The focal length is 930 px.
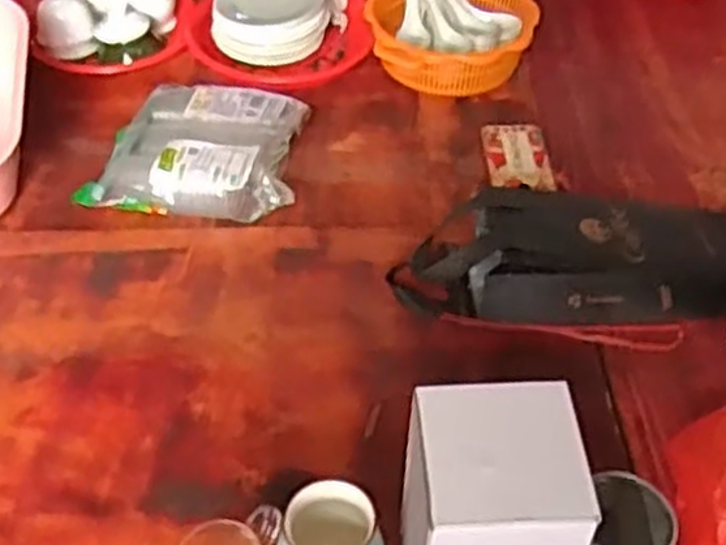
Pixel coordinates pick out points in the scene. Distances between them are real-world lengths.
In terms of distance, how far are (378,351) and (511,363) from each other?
130mm

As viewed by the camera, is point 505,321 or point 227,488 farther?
point 505,321

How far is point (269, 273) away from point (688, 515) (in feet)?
1.54

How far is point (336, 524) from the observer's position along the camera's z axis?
2.174 feet

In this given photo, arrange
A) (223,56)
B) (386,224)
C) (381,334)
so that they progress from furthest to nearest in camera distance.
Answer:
(223,56) → (386,224) → (381,334)

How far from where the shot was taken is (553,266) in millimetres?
877

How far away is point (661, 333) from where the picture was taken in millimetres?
925

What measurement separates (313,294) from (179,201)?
0.19 metres

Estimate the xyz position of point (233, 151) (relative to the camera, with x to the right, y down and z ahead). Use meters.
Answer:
(-0.140, -0.131, 1.017)

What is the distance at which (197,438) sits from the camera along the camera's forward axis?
83.6 centimetres

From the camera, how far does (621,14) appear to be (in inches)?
52.49

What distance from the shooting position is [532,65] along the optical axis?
1.23m

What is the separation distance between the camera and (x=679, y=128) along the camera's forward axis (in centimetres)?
114.0

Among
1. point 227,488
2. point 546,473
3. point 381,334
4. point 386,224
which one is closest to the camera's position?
point 546,473

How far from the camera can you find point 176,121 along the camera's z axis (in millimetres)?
1087

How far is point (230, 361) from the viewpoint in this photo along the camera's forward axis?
897 mm

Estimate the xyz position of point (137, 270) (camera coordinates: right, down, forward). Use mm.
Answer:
(-234, -2, 977)

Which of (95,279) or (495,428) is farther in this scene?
(95,279)

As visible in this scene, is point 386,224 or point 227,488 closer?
point 227,488

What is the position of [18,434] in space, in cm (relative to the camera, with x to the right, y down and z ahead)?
(-30.7, 14.5, 84.5)

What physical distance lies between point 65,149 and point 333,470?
1.850ft

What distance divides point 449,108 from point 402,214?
0.22m

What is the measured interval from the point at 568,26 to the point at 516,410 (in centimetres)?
83.2
